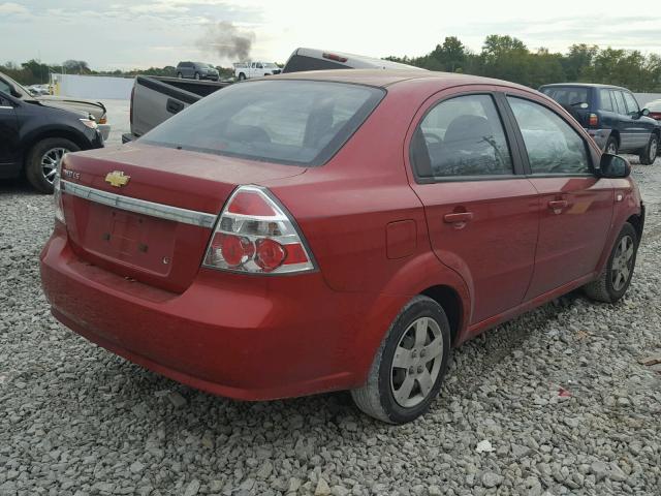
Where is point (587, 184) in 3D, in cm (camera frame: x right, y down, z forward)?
(166, -41, 429)

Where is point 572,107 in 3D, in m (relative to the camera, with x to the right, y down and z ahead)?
(5.05, -2.92, 13.85)

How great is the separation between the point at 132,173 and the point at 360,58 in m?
6.88

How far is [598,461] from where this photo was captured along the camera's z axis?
2969 millimetres

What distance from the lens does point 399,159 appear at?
295 cm

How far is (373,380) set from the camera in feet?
9.53

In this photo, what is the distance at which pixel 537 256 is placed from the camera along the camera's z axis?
3.86 m

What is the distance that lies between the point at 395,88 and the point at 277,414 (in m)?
1.67

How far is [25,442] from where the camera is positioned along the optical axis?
2.91 metres

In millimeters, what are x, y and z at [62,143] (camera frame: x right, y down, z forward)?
(-3454, -1351, 8555)

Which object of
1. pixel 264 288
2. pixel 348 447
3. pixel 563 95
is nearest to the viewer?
pixel 264 288

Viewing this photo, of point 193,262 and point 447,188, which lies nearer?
point 193,262

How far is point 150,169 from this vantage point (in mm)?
2715

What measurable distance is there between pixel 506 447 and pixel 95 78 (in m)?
38.9

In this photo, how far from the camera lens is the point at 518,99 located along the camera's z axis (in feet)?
13.0

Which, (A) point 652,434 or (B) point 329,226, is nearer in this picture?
(B) point 329,226

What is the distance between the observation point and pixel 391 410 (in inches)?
120

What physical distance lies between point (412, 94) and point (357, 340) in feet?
4.04

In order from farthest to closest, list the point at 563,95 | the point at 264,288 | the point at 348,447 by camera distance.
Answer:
the point at 563,95
the point at 348,447
the point at 264,288

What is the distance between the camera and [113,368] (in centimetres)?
364

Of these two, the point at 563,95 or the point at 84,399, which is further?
the point at 563,95

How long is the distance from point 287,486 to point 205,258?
0.99 m

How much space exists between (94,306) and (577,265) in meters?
3.09
